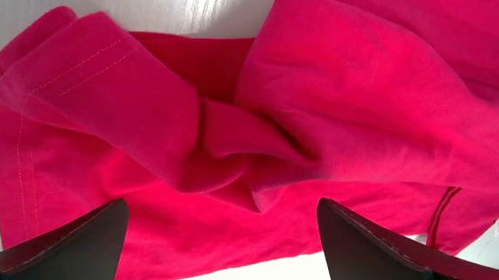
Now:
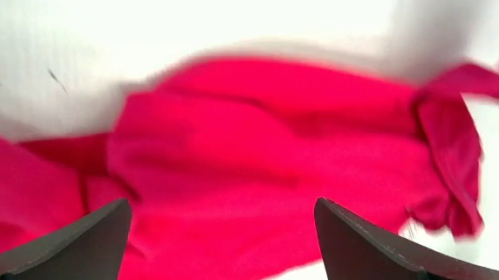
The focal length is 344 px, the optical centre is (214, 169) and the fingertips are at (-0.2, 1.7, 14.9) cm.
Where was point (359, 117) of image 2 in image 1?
out of view
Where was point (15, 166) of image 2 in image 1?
[132, 68]
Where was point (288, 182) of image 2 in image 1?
[440, 150]
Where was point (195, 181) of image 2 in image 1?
[338, 128]
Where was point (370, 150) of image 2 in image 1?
out of view
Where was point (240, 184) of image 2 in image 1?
[387, 142]
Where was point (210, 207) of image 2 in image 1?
[347, 164]
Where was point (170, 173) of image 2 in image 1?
[311, 112]
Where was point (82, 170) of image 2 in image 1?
[202, 92]
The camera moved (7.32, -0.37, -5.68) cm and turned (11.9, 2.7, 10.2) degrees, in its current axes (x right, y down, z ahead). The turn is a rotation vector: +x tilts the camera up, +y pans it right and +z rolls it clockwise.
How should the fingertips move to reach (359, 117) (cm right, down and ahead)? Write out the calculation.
Match in image 1: out of view, so can't triangulate
Depth by eye ≈ 32.7 cm
Right of the camera ≈ 14.1 cm
Down from the camera ≈ -5.1 cm
Offset = (right, down, depth) - fingertips = (14.1, -5.1, 32.7) - (-0.2, 1.7, 14.9) = (14.3, -6.8, 17.8) cm
Would closing now pinch that exact spot? no
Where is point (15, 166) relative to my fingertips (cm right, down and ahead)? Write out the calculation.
Match in image 1: (132, 68)
Lens distortion: small
Corrected for the turn = (132, 68) rotated by (-11.9, -2.7, -10.2) degrees = (108, 158)
Disparity in x = 108 - 15 = 93 px
Pixels from centre = 108 - 214 = -106 px
Depth = (focal length * move right - pixels from centre * move ahead) / disparity = (344 * 7.32 - (-106) * (-5.68)) / 93 = (2518.08 - 602.08) / 93 = 1916 / 93 = 20.6 cm
Right of the camera = (x - centre x) * depth / focal length = (15 - 214) * 20.6 / 344 = -11.9 cm
Down from the camera = (y - centre y) * depth / focal length = (166 - 169) * 20.6 / 344 = -0.2 cm
Offset = (right, down, depth) - fingertips = (-11.9, -0.2, 20.6) - (-0.2, 1.7, 14.9) = (-11.7, -1.9, 5.7) cm
Would closing now pinch that exact spot? no
